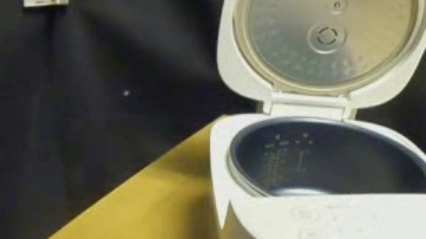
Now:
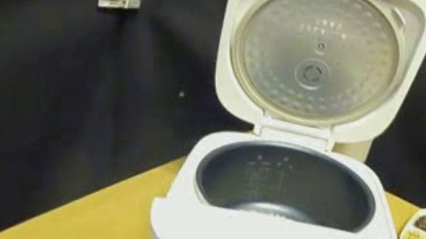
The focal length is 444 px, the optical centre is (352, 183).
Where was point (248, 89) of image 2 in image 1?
[255, 62]
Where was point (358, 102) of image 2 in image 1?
[375, 62]
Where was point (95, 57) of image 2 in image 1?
[27, 66]
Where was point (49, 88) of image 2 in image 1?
out of view
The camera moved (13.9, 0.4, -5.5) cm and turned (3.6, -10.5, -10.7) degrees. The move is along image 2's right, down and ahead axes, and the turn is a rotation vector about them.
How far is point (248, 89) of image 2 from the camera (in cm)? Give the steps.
In image 1: (255, 62)
Lens distortion: too large to triangulate
Depth ≈ 53.4 cm
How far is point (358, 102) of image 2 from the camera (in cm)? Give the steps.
In image 1: (375, 62)
Lens distortion: too large to triangulate
Depth ≈ 55.3 cm
